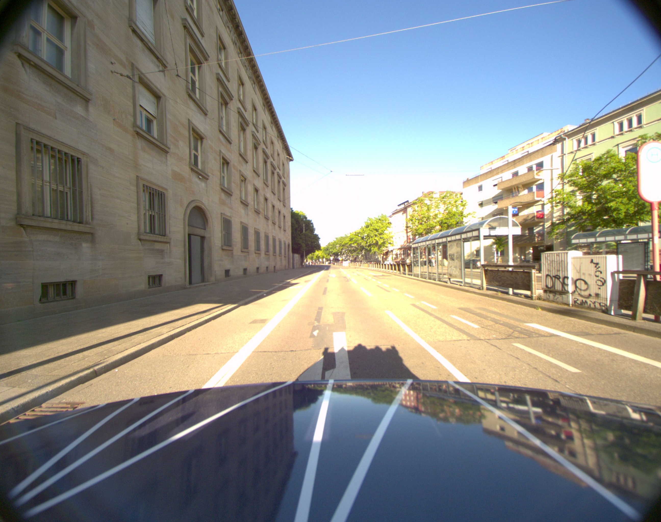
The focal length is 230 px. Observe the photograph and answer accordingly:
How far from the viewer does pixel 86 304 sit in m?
6.98

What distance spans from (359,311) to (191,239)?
10.3 meters

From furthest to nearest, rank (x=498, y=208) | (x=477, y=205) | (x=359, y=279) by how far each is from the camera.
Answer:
(x=477, y=205) → (x=498, y=208) → (x=359, y=279)

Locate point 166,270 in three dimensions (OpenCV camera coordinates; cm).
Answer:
(-739, 32, 1036)

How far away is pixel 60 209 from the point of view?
6.62m

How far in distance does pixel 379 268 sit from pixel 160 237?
983 inches

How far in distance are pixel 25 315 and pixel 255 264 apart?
54.7 ft

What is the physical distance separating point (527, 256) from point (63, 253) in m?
43.3

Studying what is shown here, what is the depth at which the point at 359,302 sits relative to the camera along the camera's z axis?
8.88 m

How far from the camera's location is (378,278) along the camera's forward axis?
19.5 m

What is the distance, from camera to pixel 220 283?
15.2 m

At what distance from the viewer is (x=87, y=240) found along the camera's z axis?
709cm

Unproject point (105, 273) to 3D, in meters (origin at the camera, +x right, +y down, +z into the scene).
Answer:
(-7.40, 0.34, 7.58)

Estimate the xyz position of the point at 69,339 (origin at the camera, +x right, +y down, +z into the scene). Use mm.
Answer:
(-5448, 1584, 4827)

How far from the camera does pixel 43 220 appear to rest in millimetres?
6094

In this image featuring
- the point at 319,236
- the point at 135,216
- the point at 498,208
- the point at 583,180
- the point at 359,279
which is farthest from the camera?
the point at 319,236

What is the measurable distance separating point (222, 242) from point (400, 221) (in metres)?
57.9

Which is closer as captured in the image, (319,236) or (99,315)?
(99,315)

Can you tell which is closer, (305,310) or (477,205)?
(305,310)

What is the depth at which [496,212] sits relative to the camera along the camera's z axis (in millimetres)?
36780

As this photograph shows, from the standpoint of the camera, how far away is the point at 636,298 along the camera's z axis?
469cm

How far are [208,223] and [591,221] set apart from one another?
35231 millimetres

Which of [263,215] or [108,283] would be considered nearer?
[108,283]
